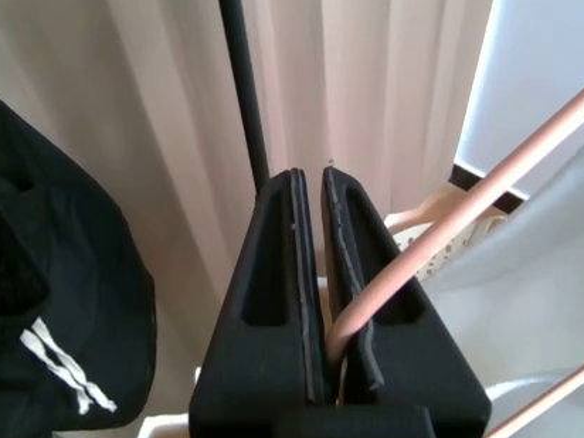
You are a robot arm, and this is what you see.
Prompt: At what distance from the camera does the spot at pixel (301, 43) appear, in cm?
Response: 81.6 centimeters

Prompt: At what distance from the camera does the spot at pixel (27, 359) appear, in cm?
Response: 36.7 centimeters

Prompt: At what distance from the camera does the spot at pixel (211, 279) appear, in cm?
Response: 97.0 centimeters

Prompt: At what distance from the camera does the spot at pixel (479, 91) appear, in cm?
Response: 137.0 centimeters

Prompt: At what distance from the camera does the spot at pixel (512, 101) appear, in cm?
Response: 130.4 centimeters

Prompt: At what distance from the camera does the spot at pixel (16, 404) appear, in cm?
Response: 37.5 centimeters

